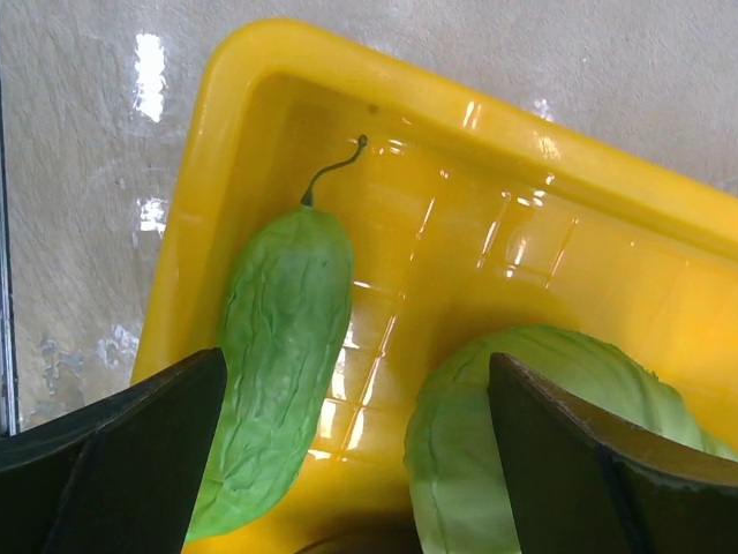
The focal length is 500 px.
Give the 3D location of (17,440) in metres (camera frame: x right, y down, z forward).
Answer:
(-0.058, 0.027, 0.083)

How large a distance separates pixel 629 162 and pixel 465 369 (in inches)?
3.43

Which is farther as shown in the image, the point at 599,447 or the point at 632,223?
the point at 632,223

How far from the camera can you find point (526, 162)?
0.131 metres

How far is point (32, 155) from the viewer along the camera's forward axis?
0.176 m

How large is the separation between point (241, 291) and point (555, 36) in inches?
5.60

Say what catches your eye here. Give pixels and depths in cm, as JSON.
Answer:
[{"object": "yellow tray", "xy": [599, 196], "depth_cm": 13.8}, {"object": "green cabbage", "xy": [458, 444], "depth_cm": 15.8}]

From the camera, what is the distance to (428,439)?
6.57 inches

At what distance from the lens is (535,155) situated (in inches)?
4.98

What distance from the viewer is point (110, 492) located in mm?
85

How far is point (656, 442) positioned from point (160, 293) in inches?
4.66

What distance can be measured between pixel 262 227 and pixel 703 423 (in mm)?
223

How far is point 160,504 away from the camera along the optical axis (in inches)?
4.13

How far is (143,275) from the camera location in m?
0.190

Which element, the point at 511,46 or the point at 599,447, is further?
the point at 511,46

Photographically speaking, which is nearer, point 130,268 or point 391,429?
point 130,268

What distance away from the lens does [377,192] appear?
186mm

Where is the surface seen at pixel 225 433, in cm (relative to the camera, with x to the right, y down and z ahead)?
(-4.7, 5.2, 16.5)
